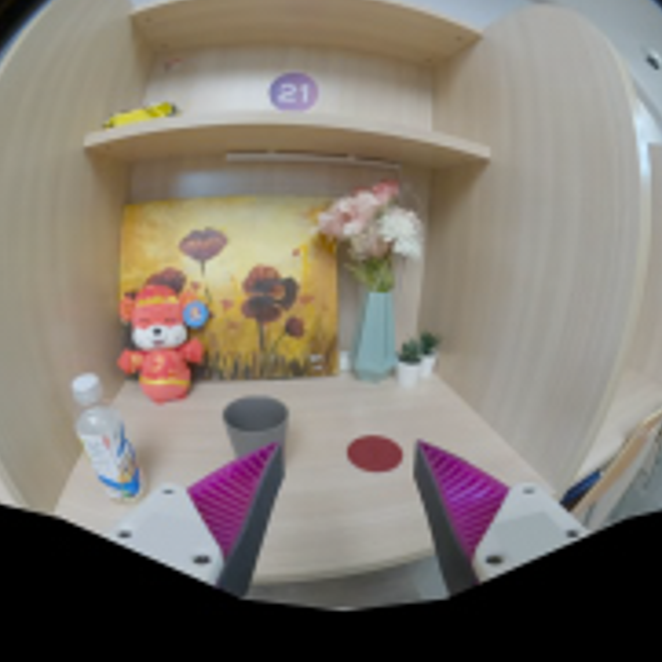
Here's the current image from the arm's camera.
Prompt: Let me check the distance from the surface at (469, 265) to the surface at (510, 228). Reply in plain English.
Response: Roughly 0.14 m in a straight line.

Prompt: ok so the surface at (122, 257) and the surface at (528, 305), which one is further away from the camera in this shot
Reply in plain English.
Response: Farther: the surface at (122, 257)

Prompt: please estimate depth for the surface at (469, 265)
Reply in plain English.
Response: About 0.60 m.

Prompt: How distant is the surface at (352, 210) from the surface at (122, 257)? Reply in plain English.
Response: Estimated: 0.51 m.

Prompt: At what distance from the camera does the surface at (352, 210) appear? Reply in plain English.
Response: 0.55 m, roughly.

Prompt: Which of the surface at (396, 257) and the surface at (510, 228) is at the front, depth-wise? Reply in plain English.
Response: That's the surface at (510, 228).

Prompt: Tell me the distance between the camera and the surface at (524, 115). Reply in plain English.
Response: The surface at (524, 115) sits about 0.36 m away.

